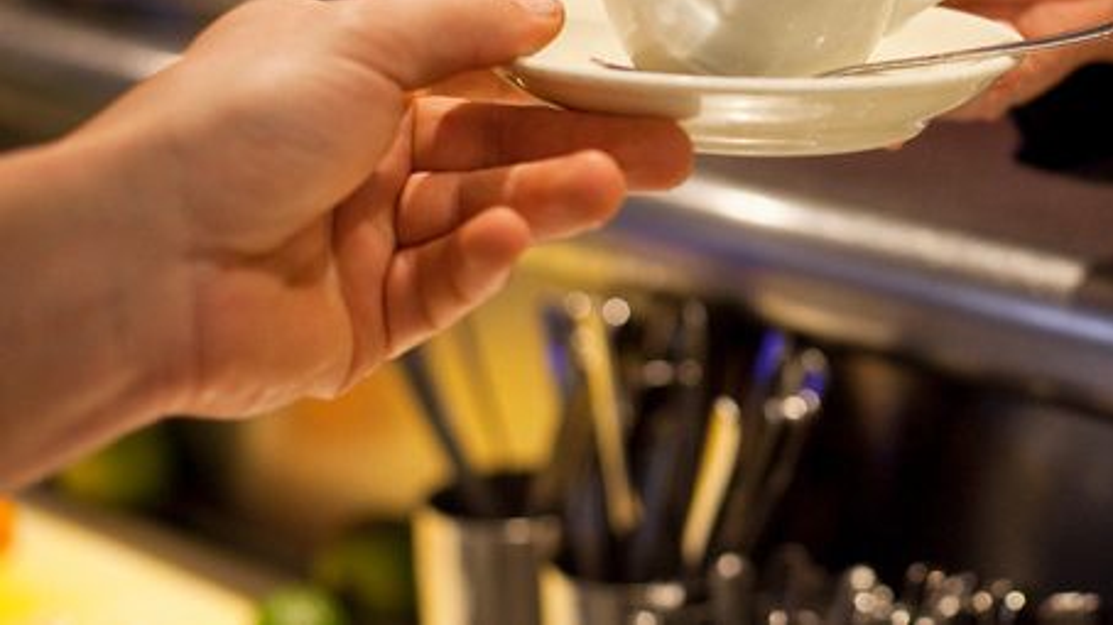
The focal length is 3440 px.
What is the length of the white saucer near (768, 99) at its widest or tallest, whichever is longer? Give it in mm.
Best guess, 133 mm.
How far is the white saucer near (768, 99) from where the picture was taken? Give it in mm.
It's about 890 mm away.
Which of the green fruit near (126, 471) and the metal teaspoon near (959, 55) is the camera farther from?
It would be the green fruit.
Calculate the distance from the green fruit near (126, 471) to the metal teaspoon near (959, 55). Give it in mm.
Roughly 800 mm.
